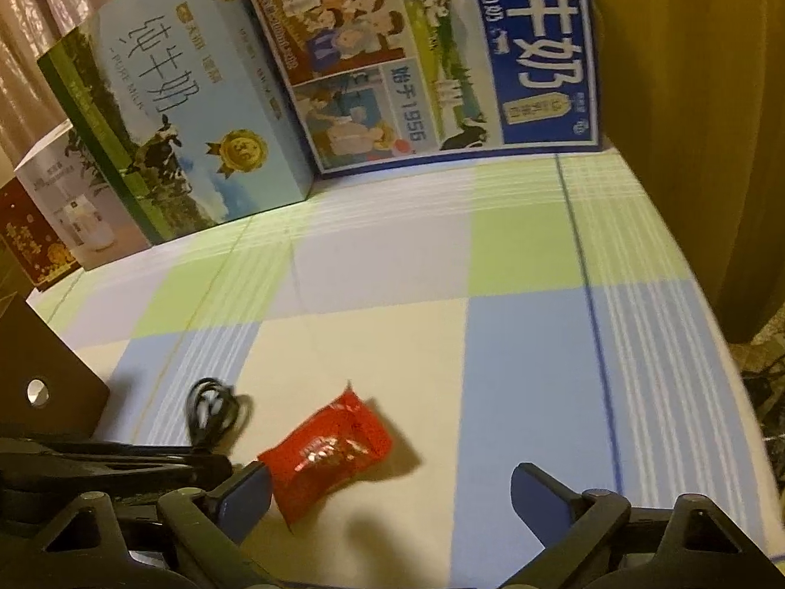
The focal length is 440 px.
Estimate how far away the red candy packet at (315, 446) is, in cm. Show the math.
True size ≈ 3.6 cm
Edges: (300, 425), (343, 485)
Apparent size = √((343 − 300)² + (485 − 425)²) = 74 px
Depth = focal length × true size / apparent size = 440 × 3.6 / 74 = 21.4 cm
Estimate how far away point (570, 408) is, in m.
0.207
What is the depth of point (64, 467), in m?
0.117
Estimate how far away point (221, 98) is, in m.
0.313
